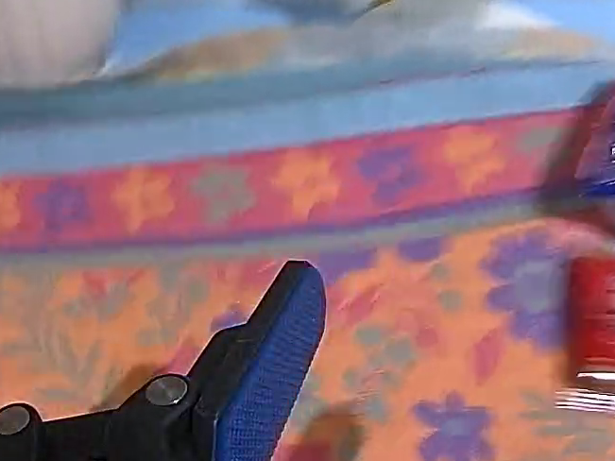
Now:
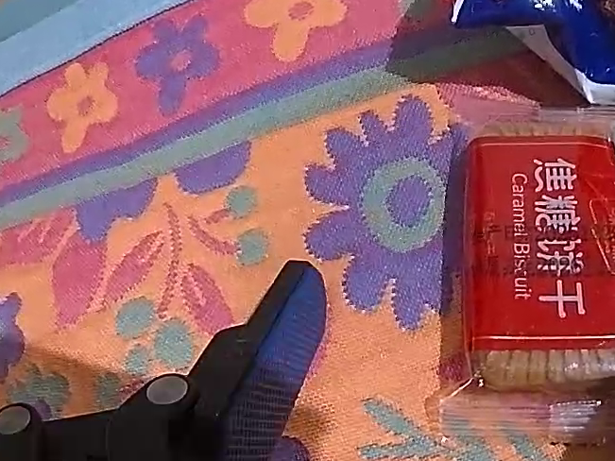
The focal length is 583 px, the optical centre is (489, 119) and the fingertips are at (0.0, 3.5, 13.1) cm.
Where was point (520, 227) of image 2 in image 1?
[603, 305]
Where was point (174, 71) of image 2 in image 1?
[387, 178]
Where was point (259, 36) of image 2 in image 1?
[450, 169]
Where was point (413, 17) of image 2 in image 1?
[546, 176]
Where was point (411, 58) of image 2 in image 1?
[543, 202]
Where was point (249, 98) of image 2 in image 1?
[444, 209]
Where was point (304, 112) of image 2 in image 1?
[480, 224]
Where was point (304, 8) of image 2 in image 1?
[481, 157]
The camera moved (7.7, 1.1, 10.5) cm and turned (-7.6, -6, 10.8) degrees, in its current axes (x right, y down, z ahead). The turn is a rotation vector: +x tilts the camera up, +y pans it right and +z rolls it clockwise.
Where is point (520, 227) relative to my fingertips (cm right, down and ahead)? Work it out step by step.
Match in image 1: (603, 305)
Lens distortion: too large to triangulate
Depth by eye ≈ 12.3 cm
Right of the camera = (x - centre x) · depth / focal length = (520 - 489) · 12.3 / 583 = 0.7 cm
Down from the camera = (y - centre y) · depth / focal length = (227 - 119) · 12.3 / 583 = 2.3 cm
From the fingertips = (right, down, depth) - fingertips = (0.7, 2.3, 12.3) - (0.0, 3.5, 13.1) = (0.7, -1.2, -0.8) cm
If I closed now, would that point be between the fingertips? maybe
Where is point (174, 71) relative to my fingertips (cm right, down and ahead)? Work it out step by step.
Match in image 1: (387, 178)
Lens distortion: too large to triangulate
Depth by eye ≈ 15.2 cm
Right of the camera ≈ -9.2 cm
Down from the camera ≈ -1.4 cm
From the fingertips = (right, down, depth) - fingertips = (-9.2, -1.4, 15.2) - (0.0, 3.5, 13.1) = (-9.2, -4.9, 2.1) cm
If I closed now, would that point be between the fingertips? no
